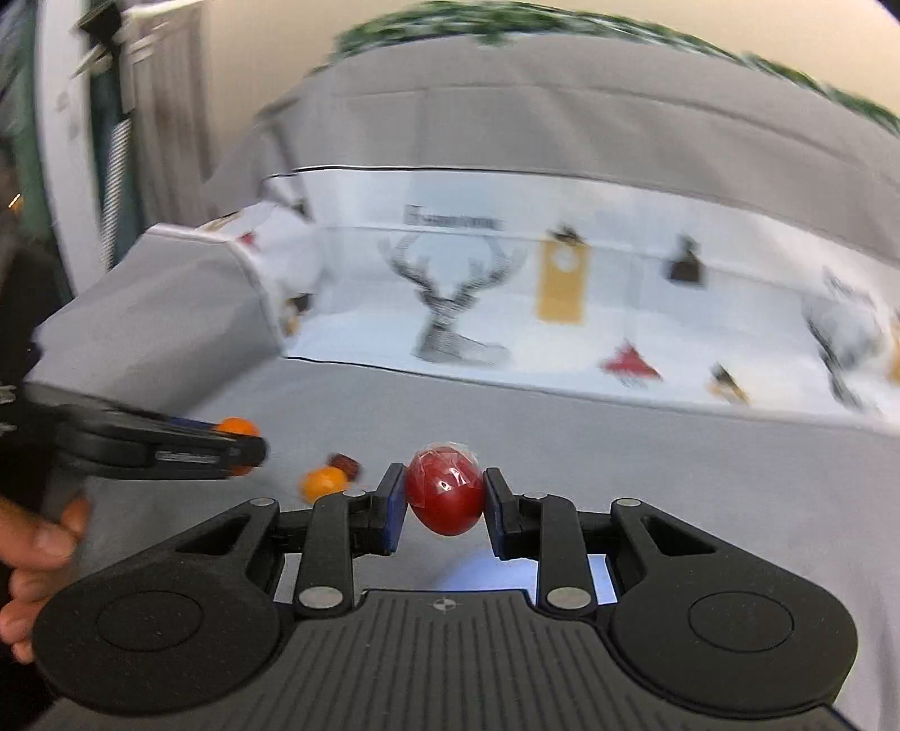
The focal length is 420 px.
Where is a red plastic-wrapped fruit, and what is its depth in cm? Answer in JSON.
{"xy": [445, 491], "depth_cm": 12.5}
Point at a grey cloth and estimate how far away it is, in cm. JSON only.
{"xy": [661, 117], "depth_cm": 42.2}
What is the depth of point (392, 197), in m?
0.56
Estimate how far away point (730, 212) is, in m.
0.43
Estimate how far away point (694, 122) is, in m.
0.41
